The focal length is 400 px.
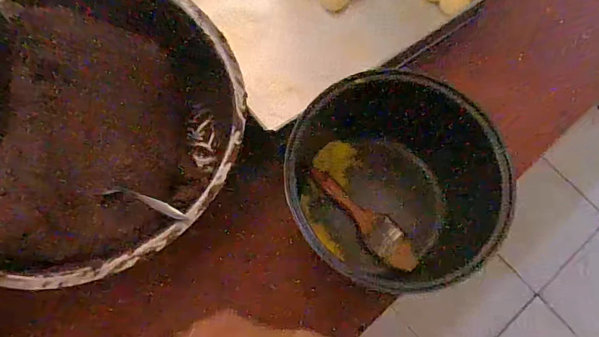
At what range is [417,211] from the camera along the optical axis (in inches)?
19.32

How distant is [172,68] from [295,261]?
0.311 metres

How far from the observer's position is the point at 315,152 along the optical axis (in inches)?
20.75

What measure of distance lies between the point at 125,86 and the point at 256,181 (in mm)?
211

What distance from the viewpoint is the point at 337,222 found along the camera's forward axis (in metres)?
0.529

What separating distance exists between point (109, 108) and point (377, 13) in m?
0.425

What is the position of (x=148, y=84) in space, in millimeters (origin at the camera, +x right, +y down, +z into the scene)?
(-202, -113, 533)

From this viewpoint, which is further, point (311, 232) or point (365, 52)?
point (365, 52)

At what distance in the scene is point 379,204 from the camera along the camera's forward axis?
1.680 ft

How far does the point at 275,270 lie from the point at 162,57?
324 mm

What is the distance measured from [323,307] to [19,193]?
1.225 ft

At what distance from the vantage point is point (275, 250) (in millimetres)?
518

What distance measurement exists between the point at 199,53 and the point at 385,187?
1.039 ft

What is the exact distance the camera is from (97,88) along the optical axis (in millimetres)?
498

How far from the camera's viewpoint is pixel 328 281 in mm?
518

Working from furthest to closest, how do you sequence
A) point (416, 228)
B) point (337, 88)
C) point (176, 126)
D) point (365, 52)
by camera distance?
1. point (365, 52)
2. point (176, 126)
3. point (416, 228)
4. point (337, 88)

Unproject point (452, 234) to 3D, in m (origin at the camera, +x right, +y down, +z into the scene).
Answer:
(0.180, 0.078, 0.468)

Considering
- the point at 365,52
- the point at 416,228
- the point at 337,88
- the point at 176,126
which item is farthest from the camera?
the point at 365,52

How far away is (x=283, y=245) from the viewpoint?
51.9 centimetres

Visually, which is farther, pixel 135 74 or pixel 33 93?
pixel 135 74

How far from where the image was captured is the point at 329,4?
642mm

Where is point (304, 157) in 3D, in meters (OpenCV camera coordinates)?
(0.007, -0.015, 0.528)

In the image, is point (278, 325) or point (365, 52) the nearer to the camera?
point (278, 325)
